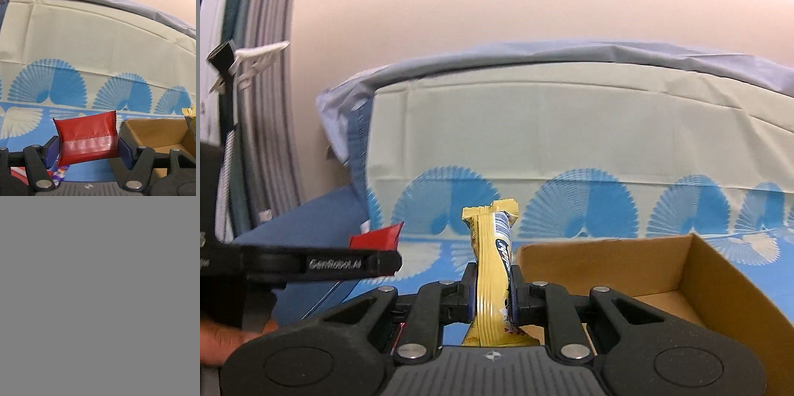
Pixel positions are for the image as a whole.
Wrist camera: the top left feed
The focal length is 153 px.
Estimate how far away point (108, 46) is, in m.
0.518
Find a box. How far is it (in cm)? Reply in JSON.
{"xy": [145, 132], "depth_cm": 37.0}
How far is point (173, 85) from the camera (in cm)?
64.3
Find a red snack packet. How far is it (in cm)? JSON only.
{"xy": [86, 138], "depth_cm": 14.4}
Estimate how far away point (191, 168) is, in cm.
6.0
